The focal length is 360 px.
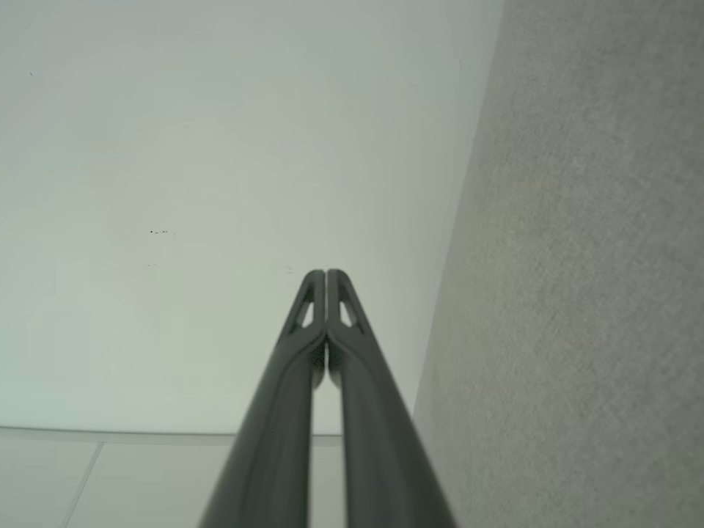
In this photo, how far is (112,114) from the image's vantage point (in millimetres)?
438

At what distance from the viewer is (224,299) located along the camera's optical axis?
588 millimetres

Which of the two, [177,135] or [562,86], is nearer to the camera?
[562,86]

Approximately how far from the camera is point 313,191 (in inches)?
19.93

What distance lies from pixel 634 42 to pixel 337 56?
0.346 metres

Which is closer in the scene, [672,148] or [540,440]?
[672,148]

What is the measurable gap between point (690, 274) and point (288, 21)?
448mm

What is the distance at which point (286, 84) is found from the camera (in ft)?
1.451

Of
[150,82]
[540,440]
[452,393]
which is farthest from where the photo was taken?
[150,82]

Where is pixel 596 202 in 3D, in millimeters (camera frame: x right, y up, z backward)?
(121, 31, -185)

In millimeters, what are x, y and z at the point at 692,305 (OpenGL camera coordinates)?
(130, -16, -142)

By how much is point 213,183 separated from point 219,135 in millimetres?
67

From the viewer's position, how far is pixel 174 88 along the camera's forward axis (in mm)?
432

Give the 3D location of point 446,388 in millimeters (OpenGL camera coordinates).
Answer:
(101, -133, -393)

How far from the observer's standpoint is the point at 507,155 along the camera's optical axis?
265 mm

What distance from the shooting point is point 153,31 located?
1.316ft

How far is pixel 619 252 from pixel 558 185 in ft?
0.182

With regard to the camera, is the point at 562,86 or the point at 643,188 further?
the point at 562,86

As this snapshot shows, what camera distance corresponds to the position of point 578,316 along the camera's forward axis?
198mm

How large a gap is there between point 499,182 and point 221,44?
0.368 m

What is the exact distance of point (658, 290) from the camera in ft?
0.508

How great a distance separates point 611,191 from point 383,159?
351 mm

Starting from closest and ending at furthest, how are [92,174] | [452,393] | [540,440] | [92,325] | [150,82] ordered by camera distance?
[540,440] < [452,393] < [150,82] < [92,174] < [92,325]
